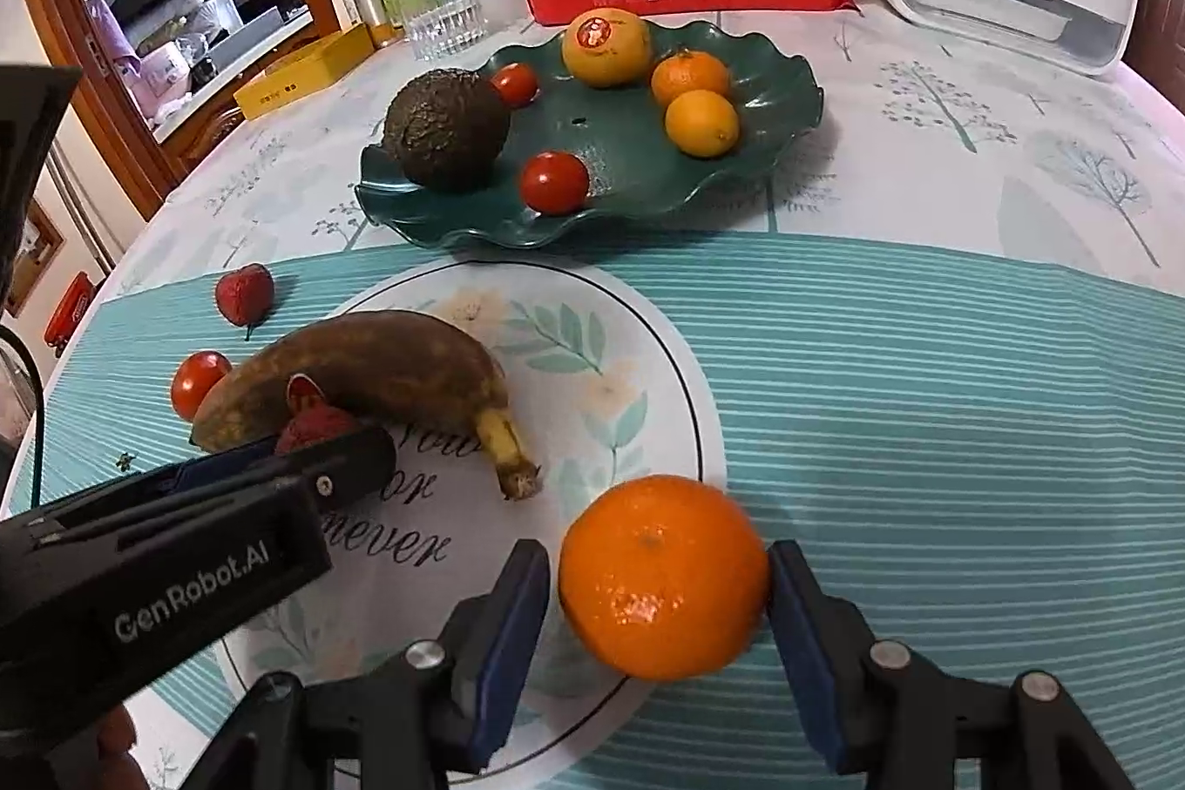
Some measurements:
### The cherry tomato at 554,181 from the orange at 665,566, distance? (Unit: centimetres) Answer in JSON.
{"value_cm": 16.1}

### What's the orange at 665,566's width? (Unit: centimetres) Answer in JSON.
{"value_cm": 4.5}

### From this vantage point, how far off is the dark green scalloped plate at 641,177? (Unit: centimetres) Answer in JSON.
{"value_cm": 22.0}

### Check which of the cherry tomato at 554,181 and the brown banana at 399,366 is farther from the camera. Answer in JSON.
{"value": "cherry tomato"}

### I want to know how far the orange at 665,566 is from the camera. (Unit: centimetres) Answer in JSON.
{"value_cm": 10.0}

